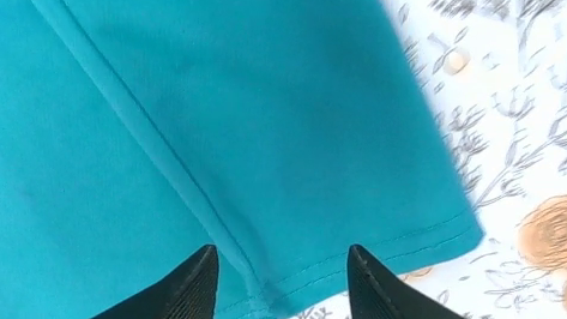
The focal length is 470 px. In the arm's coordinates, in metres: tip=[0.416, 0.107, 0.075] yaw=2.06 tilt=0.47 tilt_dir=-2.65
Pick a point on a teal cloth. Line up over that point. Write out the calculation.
Teal cloth: at (143, 80)
Spot straight below the gripper: (283, 184)
Offset right in the picture ~ -0.056 m
Offset up in the picture ~ 0.044 m
Picture right, in the arm's axes = (cos(yaw), sin(yaw)) = (cos(2.06), sin(2.06)) = (-0.470, 0.883)
Picture up, in the arm's axes = (-sin(yaw), cos(yaw)) = (-0.883, -0.470)
Move = offset right * picture right + offset up * picture up = -0.056 * (-0.470, 0.883) + 0.044 * (-0.883, -0.470) = (-0.013, -0.070) m
Goal = tip + move = (0.416, 0.107) + (-0.013, -0.070) = (0.403, 0.037) m
Length of the move = sqrt((-0.013)**2 + (-0.070)**2) = 0.071 m
Lined up before moving (within 0.02 m)? 0.071 >= 0.02, so no
